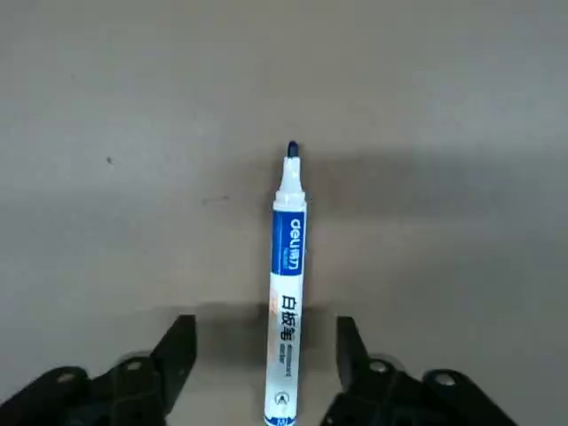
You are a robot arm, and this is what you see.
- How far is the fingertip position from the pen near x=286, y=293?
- 2.2cm
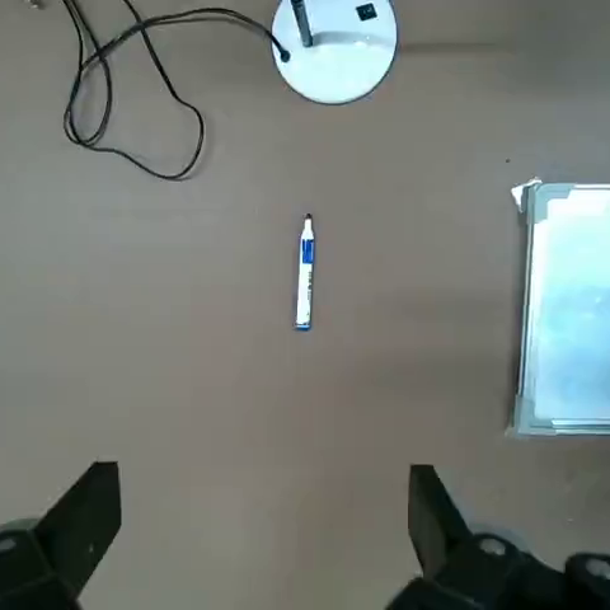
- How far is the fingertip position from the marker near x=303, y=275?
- 43.6cm
